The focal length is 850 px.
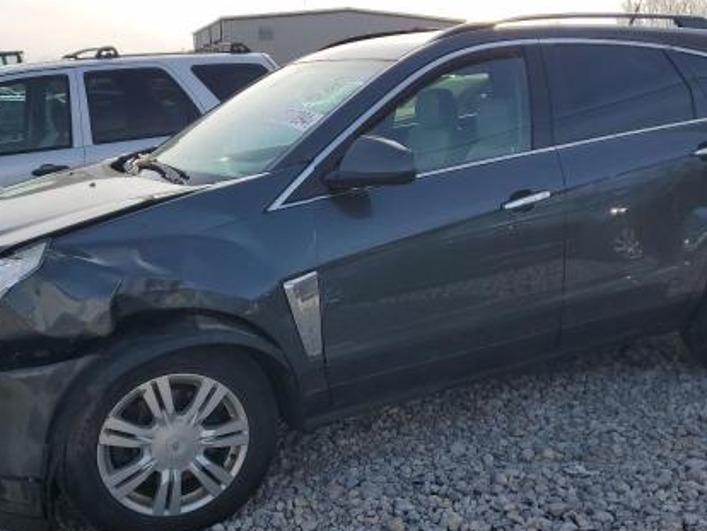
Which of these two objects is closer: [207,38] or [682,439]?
[682,439]

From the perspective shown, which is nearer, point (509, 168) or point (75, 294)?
point (75, 294)

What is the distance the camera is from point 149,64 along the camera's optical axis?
621 centimetres

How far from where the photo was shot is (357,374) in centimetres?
345

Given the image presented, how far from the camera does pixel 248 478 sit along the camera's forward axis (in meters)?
3.27

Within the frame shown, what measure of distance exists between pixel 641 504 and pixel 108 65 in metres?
4.67

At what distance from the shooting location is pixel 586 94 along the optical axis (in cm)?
398

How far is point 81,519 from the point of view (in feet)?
10.9

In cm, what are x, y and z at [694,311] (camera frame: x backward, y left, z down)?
(-432, -174, 24)

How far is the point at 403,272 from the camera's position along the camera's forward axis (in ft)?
11.3

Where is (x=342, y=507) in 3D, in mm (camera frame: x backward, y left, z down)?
(-3376, 45, 975)

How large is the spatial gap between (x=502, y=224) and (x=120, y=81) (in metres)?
3.56

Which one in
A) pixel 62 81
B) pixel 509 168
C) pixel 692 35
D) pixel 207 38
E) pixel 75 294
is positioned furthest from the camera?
pixel 207 38

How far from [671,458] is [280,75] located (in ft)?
8.55

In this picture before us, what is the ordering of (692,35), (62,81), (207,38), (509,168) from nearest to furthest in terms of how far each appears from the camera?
1. (509,168)
2. (692,35)
3. (62,81)
4. (207,38)

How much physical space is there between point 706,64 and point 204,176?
2.61 meters

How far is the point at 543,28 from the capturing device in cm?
399

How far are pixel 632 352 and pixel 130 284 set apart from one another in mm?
3072

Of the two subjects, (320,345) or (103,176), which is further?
(103,176)

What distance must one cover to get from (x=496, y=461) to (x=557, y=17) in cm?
216

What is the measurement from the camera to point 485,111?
3778mm

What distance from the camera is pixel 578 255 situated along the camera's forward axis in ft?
12.6

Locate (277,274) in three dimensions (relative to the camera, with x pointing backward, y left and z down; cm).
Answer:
(-321, 29, 3)
